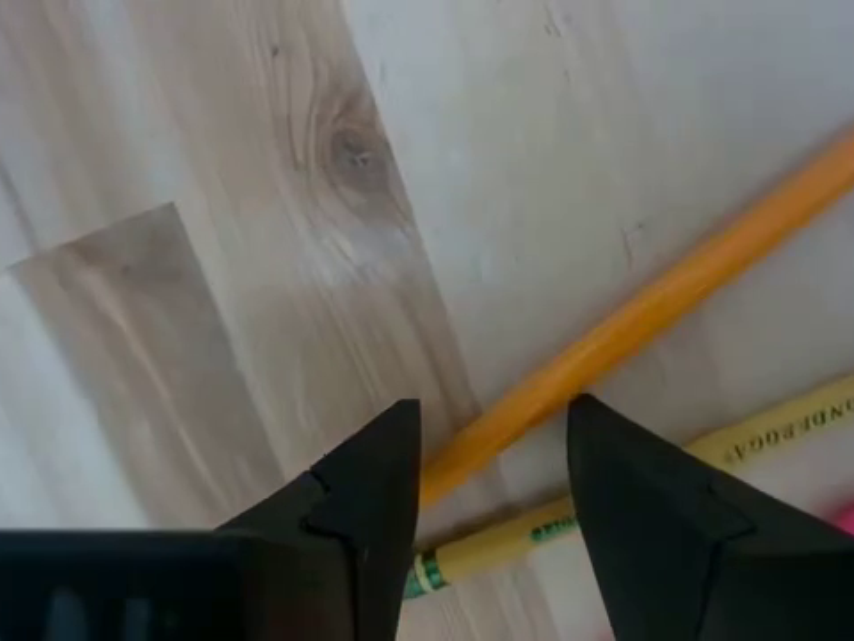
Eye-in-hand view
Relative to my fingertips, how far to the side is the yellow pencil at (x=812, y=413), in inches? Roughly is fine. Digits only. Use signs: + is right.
2
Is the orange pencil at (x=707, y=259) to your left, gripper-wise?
no
